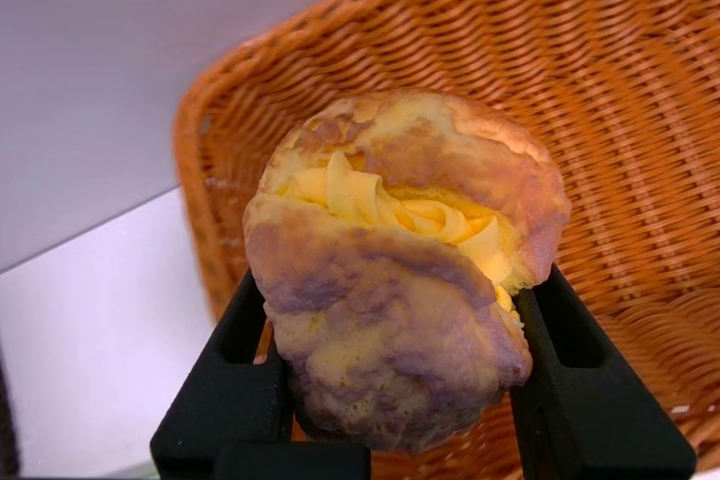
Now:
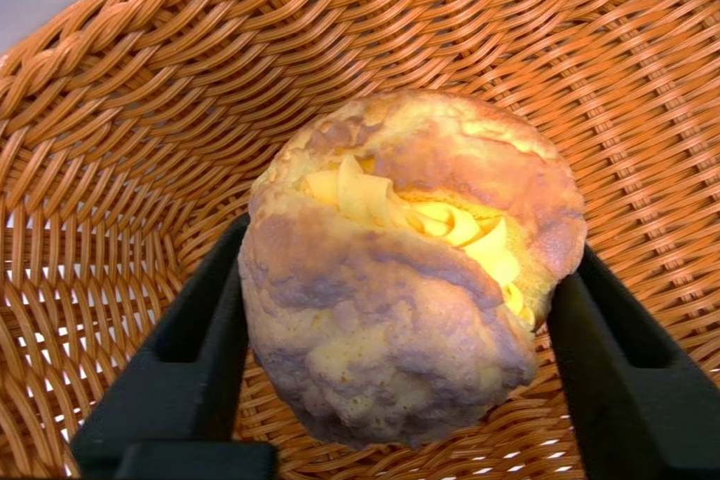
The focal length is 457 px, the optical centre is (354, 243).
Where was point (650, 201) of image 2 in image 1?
[704, 172]
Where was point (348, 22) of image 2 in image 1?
[484, 26]
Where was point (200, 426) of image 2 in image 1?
on the gripper
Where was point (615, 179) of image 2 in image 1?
[677, 155]
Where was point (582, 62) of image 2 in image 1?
[655, 65]
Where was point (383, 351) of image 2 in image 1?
moved
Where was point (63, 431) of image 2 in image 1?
hidden
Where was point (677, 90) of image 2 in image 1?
out of view
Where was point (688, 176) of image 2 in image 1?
out of view
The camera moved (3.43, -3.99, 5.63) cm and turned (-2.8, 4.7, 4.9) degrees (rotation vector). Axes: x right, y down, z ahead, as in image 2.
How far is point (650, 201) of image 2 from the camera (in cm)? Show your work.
In image 1: (704, 172)
Lens distortion: small
Corrected for the turn = (704, 172) rotated by (2.8, -4.7, -4.9) degrees = (643, 127)
Disparity in y = 127 − 201 = -74 px
Pixels from centre = 127 − 243 = -116 px
Depth = (focal length × move down − pixels from centre × move ahead) / disparity = (457 × (-3.99) − (-116) × 5.63) / (-74) = (-1823.43 − (-653.08)) / (-74) = -1170.35 / (-74) = 15.8 cm
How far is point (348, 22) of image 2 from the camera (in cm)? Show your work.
In image 1: (484, 26)
Lens distortion: small
Corrected for the turn = (484, 26) rotated by (2.8, -4.7, -4.9) degrees = (427, -7)
Disparity in x = 427 − 348 = 79 px
Pixels from centre = 427 − 354 = 73 px
Depth = (focal length × move right − pixels from centre × move ahead) / disparity = (457 × 3.43 − 73 × 5.63) / 79 = (1567.51 − 410.99) / 79 = 1156.52 / 79 = 14.6 cm
